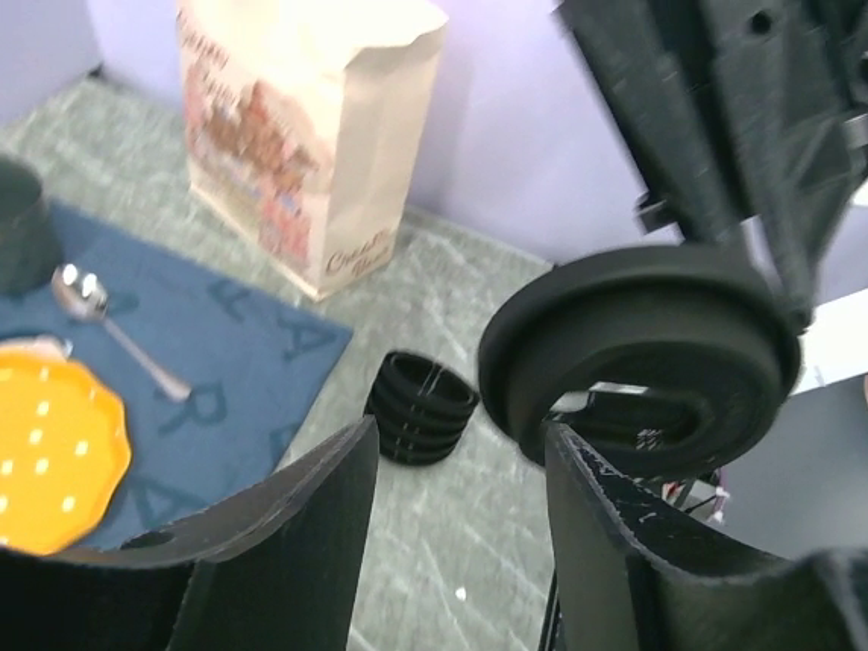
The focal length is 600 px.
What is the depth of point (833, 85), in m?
0.176
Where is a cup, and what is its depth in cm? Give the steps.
Pixel: (32, 255)
Opposite edges: (31, 170), (31, 290)
Apparent span = 290 − 170 = 120 px
True span ≈ 10.4 cm
Depth = focal length × true span / apparent span = 600 × 10.4 / 120 = 52.0 cm
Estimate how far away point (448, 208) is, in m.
0.787
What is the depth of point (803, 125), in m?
0.170
